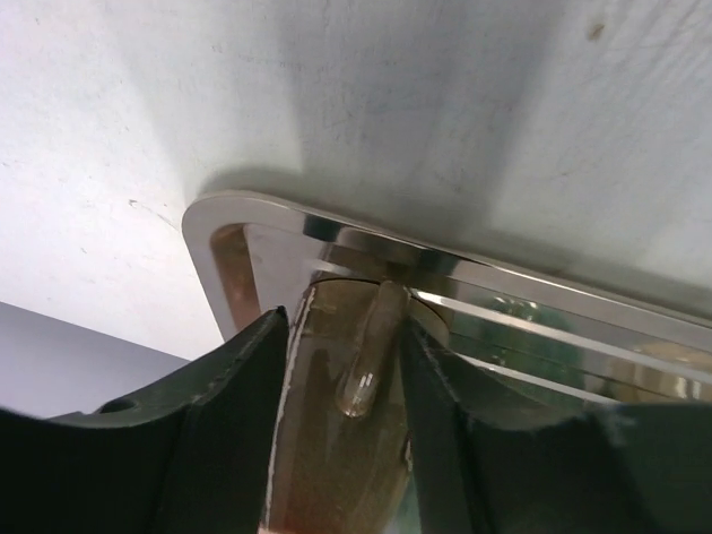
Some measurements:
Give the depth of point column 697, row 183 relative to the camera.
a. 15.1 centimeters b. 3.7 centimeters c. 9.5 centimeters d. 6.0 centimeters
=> c. 9.5 centimeters
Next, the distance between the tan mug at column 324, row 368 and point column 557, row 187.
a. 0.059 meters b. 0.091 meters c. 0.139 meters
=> b. 0.091 meters
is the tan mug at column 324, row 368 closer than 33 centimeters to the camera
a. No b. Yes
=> b. Yes
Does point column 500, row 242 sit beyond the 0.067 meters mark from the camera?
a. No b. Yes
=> b. Yes
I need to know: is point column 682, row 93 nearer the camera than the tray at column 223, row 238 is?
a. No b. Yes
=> b. Yes
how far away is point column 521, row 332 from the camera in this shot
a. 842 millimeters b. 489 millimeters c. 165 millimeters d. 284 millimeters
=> c. 165 millimeters
